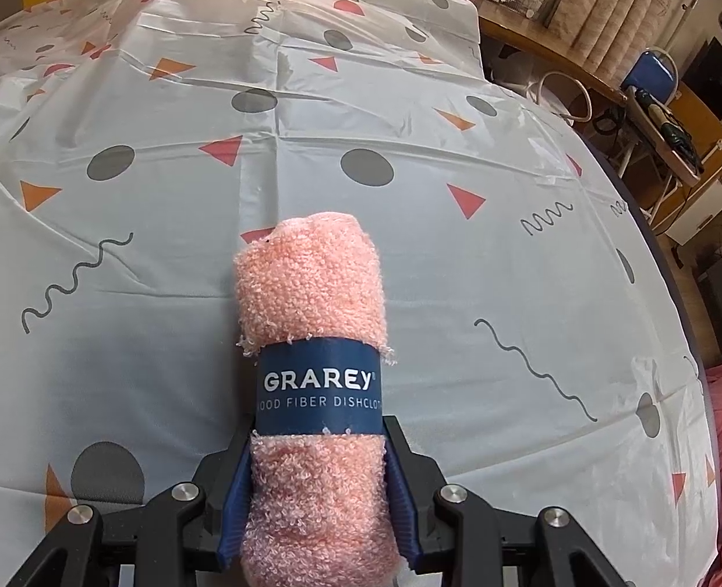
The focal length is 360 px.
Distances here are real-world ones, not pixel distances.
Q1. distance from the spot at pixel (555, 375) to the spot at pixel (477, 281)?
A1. 64 millimetres

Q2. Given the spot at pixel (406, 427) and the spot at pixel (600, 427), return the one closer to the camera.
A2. The spot at pixel (406, 427)

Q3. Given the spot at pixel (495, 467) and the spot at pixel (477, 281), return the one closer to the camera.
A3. The spot at pixel (495, 467)

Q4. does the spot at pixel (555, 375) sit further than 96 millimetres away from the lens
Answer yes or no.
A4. Yes

